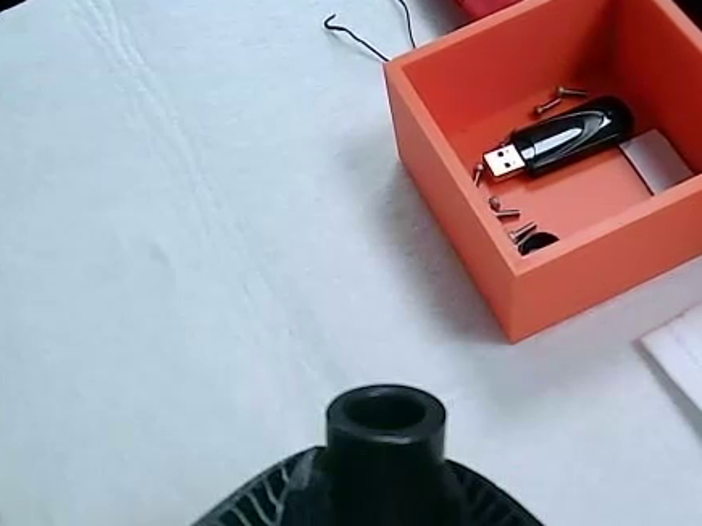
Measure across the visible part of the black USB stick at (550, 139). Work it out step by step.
Actual size ≈ 1.9 cm
Opposite edges: (543, 121), (561, 164)
Apparent size = √((561 − 543)² + (164 − 121)²) = 47 px
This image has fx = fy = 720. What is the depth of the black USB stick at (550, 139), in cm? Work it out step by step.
Distance from the camera = focal length × actual size ÷ apparent size = 720 × 1.9 ÷ 47 = 29.1 cm
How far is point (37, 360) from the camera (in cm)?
28.8
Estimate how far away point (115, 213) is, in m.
0.312
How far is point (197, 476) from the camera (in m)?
0.261
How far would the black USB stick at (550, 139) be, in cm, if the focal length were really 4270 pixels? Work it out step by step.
Distance from the camera = focal length × actual size ÷ apparent size = 4270 × 1.9 ÷ 47 = 172.6 cm
